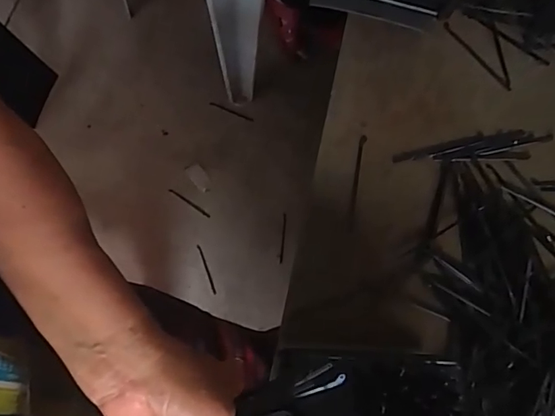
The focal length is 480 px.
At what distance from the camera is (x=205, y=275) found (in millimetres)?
981

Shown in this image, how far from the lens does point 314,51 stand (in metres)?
1.063

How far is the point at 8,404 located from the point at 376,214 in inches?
14.20

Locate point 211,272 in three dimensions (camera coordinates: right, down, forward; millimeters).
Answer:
(-136, 133, 986)

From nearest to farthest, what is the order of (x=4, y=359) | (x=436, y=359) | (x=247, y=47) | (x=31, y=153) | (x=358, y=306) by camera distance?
(x=4, y=359), (x=31, y=153), (x=436, y=359), (x=358, y=306), (x=247, y=47)

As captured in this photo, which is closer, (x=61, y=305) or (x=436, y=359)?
(x=61, y=305)

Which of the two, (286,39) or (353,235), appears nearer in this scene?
(353,235)

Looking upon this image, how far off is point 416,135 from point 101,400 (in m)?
0.414

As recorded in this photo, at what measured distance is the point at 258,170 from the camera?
1.035 metres

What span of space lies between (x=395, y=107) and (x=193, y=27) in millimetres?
756

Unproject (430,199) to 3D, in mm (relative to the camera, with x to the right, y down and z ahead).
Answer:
(165, -9, 512)

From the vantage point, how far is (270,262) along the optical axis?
995 mm

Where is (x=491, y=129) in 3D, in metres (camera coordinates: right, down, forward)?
(0.247, -0.091, 0.549)

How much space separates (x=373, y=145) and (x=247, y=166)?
1.771 feet

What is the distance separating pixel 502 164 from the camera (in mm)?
535

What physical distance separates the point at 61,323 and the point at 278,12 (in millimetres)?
879

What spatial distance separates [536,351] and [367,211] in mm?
208

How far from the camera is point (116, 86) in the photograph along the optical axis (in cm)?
108.2

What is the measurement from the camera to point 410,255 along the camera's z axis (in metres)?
0.493

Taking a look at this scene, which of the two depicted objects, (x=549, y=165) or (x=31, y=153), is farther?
(x=549, y=165)

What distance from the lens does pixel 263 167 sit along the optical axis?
103.7 cm

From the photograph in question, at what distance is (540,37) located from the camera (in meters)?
0.587

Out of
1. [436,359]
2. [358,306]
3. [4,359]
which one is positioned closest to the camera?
[4,359]
